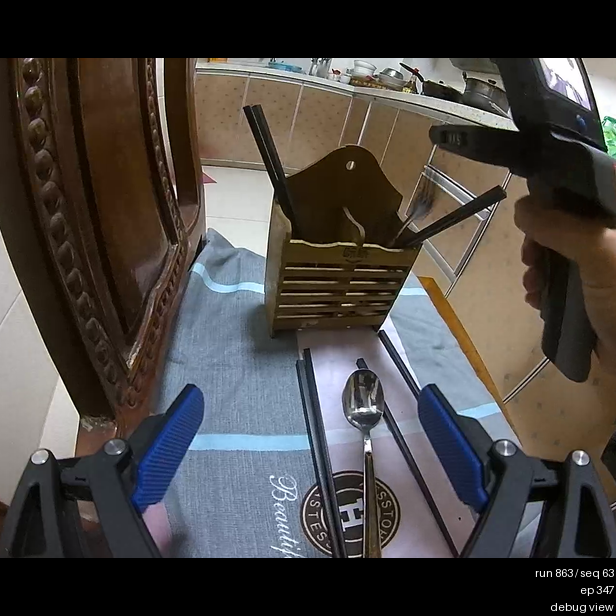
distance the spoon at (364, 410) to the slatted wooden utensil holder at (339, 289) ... 125 mm.
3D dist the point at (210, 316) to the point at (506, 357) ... 718 mm.
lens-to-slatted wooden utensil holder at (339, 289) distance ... 306 mm.
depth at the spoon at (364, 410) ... 277 mm.
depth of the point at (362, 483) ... 222 mm.
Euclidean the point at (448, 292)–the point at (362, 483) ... 815 mm.
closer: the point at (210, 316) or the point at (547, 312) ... The point at (547, 312).
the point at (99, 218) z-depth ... 125 mm.
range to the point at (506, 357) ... 646 mm.
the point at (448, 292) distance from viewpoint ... 895 mm.
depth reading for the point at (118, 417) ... 132 mm.
